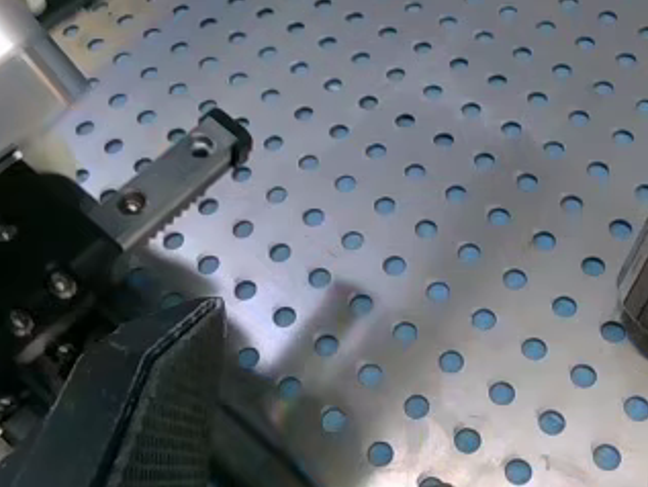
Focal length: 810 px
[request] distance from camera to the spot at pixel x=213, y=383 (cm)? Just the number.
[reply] 10.1
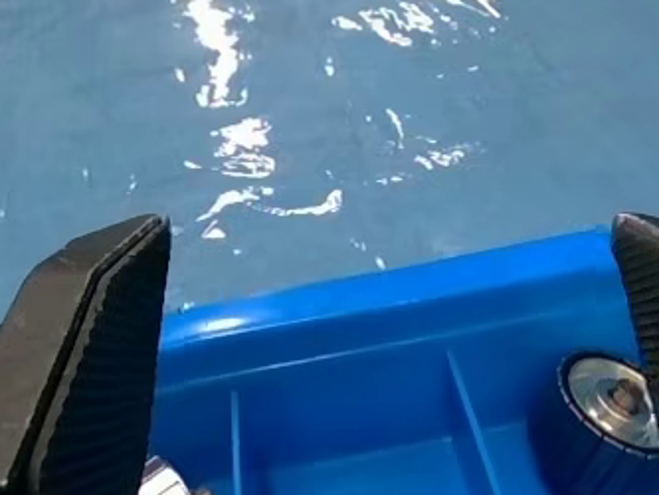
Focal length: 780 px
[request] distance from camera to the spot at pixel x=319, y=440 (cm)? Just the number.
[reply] 21.0
